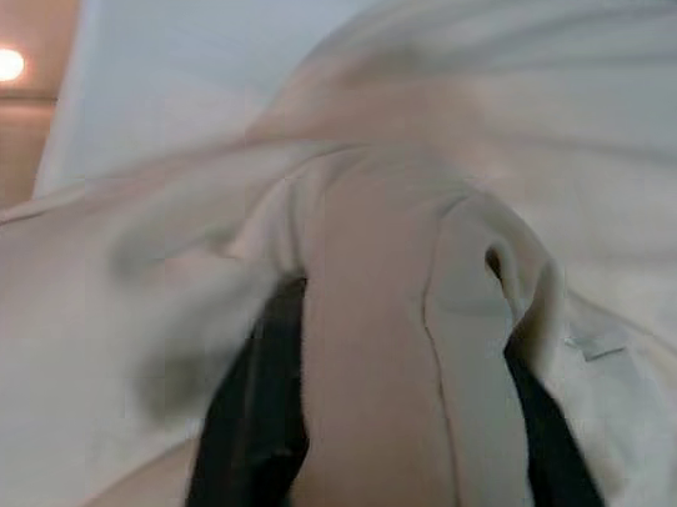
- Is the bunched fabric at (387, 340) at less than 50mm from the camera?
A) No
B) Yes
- A
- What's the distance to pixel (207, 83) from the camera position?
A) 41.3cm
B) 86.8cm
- A
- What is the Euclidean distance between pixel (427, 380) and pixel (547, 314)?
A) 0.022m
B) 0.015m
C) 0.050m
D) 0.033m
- D
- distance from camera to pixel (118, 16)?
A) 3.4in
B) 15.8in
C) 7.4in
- B
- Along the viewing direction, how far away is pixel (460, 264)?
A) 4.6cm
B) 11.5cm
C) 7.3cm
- C
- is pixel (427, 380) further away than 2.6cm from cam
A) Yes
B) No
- A
